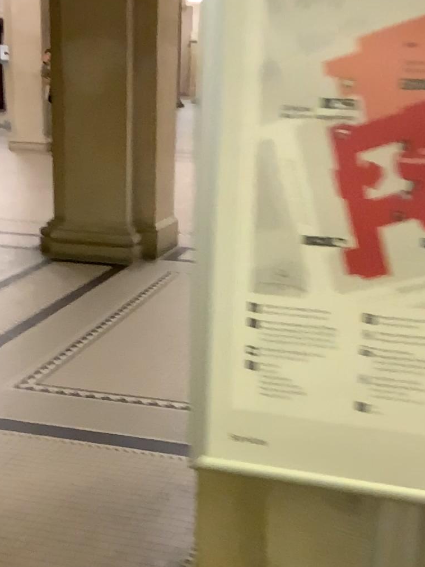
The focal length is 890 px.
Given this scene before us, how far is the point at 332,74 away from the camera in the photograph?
1.14 meters

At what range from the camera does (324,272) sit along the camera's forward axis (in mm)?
1203

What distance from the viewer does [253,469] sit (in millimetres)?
1301

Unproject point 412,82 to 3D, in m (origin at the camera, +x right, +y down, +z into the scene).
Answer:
(0.24, -0.24, 1.12)

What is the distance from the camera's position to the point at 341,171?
117 centimetres

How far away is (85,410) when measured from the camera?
3997 millimetres

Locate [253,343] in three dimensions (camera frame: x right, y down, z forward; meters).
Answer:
(0.06, 0.08, 1.26)

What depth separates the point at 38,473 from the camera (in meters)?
3.37

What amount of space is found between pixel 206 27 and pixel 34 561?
2065 millimetres

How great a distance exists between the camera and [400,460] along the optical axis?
123 cm

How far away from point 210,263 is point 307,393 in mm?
227

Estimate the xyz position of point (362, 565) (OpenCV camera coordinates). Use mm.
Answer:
(270, 508, 1593)

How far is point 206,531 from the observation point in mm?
1856

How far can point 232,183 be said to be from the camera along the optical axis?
1.22 m
